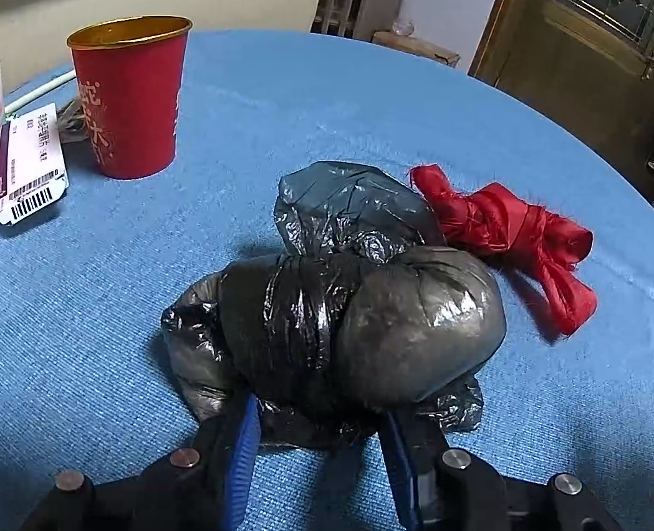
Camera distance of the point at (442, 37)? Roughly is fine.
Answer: Approx. 207 centimetres
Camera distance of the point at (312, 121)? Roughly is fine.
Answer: Approx. 29 centimetres
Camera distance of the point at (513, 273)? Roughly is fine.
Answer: Approx. 21 centimetres
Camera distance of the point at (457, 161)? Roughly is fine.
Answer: Approx. 29 centimetres
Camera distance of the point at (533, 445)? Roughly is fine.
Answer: Approx. 13 centimetres
